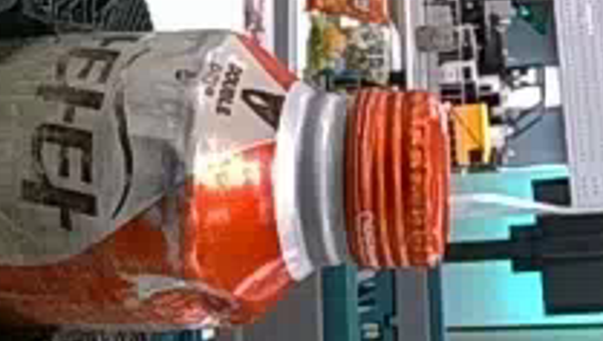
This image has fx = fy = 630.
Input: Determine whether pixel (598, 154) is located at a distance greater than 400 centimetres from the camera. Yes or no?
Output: no
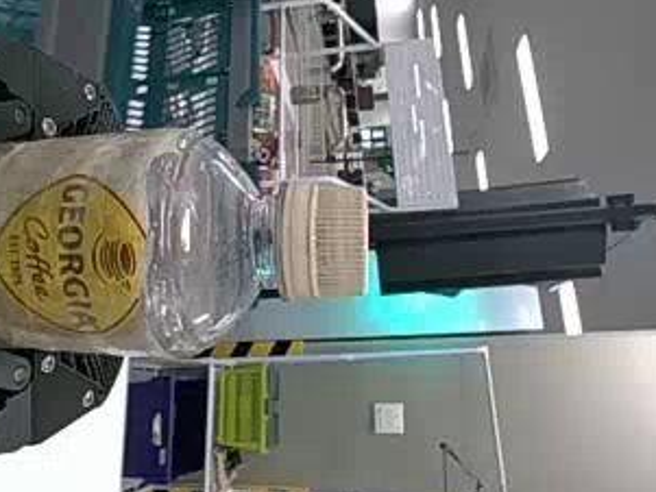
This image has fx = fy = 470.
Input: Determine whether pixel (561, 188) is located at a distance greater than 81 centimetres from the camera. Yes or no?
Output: yes
